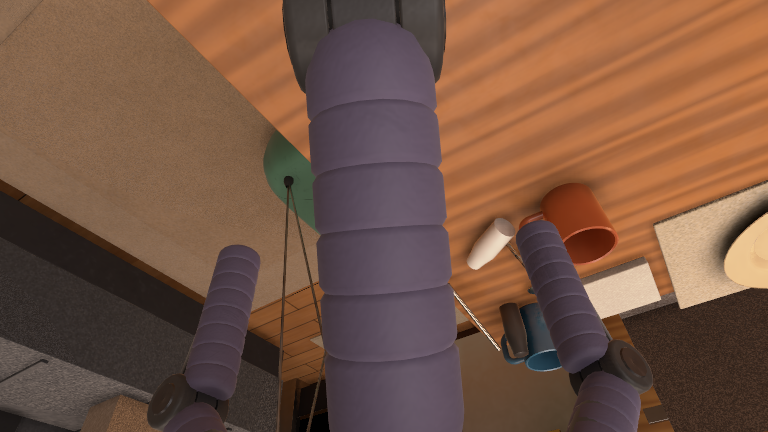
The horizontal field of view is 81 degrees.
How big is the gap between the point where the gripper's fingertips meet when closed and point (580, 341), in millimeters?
70

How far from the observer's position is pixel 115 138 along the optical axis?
1371mm

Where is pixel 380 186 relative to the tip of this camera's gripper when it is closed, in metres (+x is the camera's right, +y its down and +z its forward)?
(0.000, 0.009, -0.092)

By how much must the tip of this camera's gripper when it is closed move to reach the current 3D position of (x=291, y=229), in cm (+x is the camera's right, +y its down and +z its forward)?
(-34.9, 6.2, 156.0)

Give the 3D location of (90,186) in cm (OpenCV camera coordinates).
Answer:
(-98.5, -9.9, 150.2)

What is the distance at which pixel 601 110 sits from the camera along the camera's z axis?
522mm

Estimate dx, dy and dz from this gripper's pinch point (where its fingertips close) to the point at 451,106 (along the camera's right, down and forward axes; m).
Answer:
(0.078, -0.113, 0.378)

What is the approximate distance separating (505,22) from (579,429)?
1.400 ft

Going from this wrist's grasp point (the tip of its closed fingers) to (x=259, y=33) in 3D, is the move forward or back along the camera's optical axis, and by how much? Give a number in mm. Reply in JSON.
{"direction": "forward", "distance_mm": 309}

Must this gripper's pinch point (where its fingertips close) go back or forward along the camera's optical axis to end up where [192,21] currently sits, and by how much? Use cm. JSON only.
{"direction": "forward", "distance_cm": 29.9}

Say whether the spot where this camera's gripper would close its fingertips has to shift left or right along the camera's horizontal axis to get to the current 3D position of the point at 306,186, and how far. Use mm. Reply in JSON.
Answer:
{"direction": "left", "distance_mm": 221}

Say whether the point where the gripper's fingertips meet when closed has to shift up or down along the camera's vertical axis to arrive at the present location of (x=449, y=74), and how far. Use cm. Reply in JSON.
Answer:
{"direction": "up", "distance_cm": 14.1}

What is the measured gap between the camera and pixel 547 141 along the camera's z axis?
551 millimetres

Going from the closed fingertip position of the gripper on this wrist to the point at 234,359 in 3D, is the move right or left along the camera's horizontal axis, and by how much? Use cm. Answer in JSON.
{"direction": "left", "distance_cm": 4.1}

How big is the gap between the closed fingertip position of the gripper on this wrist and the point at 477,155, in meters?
0.450

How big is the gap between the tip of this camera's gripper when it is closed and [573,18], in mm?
408

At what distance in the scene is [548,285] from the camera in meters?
0.131

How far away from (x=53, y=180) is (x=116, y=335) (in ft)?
1.869

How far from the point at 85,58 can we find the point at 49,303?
798 mm

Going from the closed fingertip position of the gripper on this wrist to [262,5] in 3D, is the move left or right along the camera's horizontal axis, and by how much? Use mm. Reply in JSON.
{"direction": "left", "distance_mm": 114}
